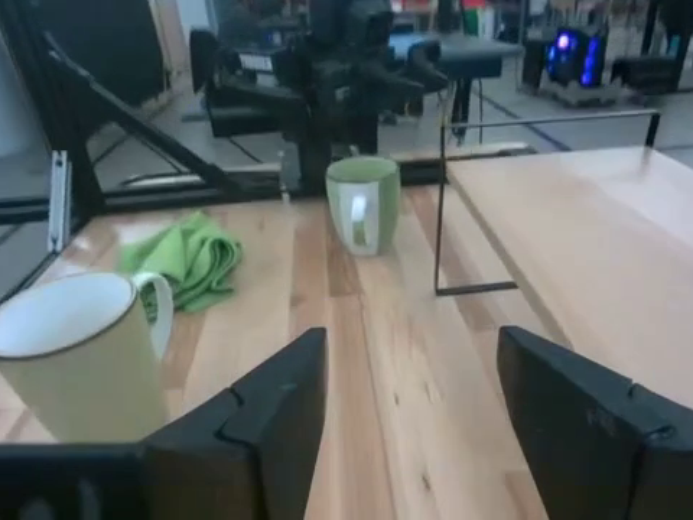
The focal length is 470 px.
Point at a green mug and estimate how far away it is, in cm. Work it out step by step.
Position in the image: (364, 207)
Edge pixels: (329, 205), (397, 205)
Span in pixels = 397 - 329 = 68 px
Actual span ≈ 8.0 cm
Distance from the camera = focal length × actual span / span in pixels = 470 × 8.0 / 68 = 55.3 cm
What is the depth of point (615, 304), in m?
0.240
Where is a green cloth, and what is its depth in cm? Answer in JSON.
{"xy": [191, 253], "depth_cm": 54.3}
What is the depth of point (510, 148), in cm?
87.3
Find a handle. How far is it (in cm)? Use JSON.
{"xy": [156, 282], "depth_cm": 38.6}
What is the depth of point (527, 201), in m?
0.351
